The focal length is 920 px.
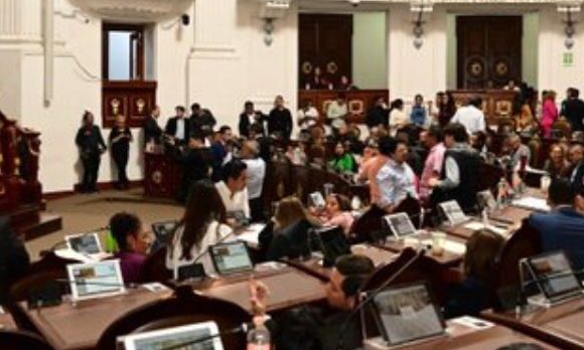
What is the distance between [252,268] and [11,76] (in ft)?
35.5

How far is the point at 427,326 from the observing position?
3.37 m

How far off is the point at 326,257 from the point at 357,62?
15.9 meters

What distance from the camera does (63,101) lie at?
15.4 metres

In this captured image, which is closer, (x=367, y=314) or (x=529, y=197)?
(x=367, y=314)

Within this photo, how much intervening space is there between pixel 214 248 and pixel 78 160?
11151 mm

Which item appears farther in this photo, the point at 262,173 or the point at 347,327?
the point at 262,173

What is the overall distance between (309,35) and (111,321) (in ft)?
52.6

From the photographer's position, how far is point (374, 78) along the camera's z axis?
20.8 m

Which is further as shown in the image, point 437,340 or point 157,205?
point 157,205

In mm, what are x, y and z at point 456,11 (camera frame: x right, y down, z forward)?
(3462, -3445, 19092)

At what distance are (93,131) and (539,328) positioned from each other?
41.3 ft

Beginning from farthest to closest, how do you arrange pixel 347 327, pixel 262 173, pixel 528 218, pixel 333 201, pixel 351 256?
1. pixel 262 173
2. pixel 333 201
3. pixel 528 218
4. pixel 351 256
5. pixel 347 327

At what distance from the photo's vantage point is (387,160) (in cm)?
870

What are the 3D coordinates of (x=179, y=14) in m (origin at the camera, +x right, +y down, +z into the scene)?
(-2.01, -2.91, 16.89)

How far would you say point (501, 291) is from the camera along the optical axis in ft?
12.3

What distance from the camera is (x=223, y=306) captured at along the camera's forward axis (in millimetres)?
3407

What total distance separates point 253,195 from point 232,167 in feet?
12.3

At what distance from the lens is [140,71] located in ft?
55.8

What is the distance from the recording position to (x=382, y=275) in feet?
14.3

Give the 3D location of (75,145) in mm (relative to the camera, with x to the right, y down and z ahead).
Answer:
(-3553, -490, 15533)

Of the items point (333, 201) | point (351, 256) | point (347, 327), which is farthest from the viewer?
point (333, 201)

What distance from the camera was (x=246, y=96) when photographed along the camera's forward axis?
17.6 metres
